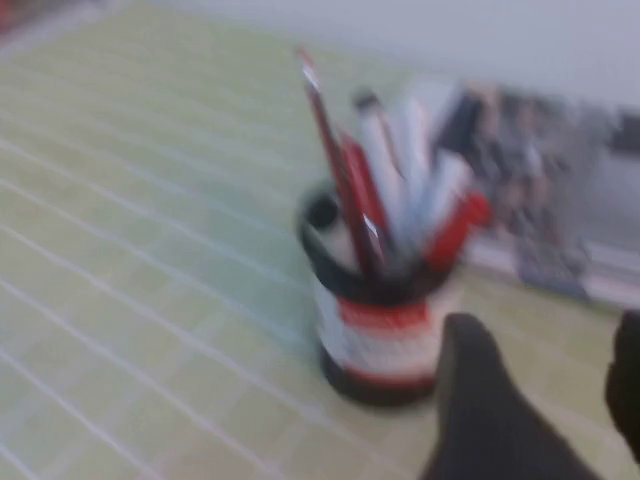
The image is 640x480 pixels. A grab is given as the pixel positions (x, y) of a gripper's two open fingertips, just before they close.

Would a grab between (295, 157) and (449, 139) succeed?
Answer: Yes

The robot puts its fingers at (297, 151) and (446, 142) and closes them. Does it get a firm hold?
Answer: Yes

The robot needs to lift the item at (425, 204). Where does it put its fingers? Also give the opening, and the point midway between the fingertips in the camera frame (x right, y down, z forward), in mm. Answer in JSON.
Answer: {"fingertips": [[304, 170], [450, 140]], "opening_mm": 86, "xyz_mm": [38, -52, 342]}

